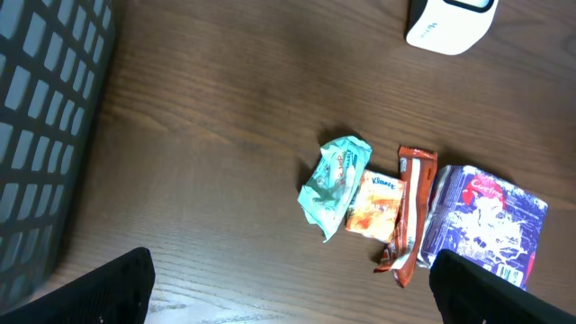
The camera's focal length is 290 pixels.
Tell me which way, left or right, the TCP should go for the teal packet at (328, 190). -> right
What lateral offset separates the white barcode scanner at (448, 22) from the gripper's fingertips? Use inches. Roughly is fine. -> 7 in right
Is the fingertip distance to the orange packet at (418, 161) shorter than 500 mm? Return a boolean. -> true
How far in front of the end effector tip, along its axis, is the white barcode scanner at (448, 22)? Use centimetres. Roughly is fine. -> approximately 31 cm
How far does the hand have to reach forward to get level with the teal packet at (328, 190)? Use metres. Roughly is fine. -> approximately 0.20 m
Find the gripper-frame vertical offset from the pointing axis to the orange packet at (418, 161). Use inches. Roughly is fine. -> 3 in down
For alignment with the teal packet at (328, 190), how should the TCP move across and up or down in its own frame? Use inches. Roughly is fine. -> 2 in right, 4 in down
